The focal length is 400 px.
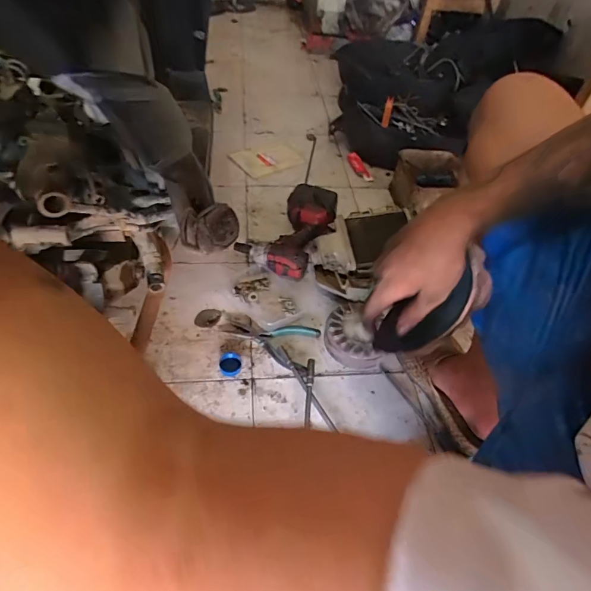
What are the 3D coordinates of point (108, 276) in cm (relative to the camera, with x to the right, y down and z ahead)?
(-24.8, -2.5, 53.2)

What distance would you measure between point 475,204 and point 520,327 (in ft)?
0.547

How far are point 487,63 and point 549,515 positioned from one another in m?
2.110

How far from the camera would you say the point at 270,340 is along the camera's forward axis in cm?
77.5

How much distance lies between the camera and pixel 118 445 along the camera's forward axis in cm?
8.8

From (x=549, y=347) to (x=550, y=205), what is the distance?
0.461 feet

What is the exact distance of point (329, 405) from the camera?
707 millimetres

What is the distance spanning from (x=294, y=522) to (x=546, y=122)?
0.615 m

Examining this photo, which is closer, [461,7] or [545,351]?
[545,351]

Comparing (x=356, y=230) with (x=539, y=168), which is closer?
(x=539, y=168)

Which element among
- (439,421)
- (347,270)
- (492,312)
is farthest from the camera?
(347,270)

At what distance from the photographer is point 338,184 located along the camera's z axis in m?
1.180

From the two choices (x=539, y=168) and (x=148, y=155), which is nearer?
(x=148, y=155)

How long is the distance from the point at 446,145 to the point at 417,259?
3.124 ft

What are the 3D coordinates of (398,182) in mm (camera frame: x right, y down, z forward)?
(298, -327, 1156)

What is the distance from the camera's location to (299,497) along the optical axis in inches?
3.01

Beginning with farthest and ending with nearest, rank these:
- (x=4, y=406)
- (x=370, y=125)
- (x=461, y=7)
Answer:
(x=461, y=7), (x=370, y=125), (x=4, y=406)

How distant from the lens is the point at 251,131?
4.530 ft

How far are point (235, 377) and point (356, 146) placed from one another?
88.9 centimetres

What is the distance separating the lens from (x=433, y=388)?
2.271ft

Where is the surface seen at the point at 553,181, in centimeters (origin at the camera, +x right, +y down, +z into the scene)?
(24.0, -10.6, 37.2)

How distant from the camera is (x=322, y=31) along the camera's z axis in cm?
210.5

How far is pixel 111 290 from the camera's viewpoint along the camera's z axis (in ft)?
1.807
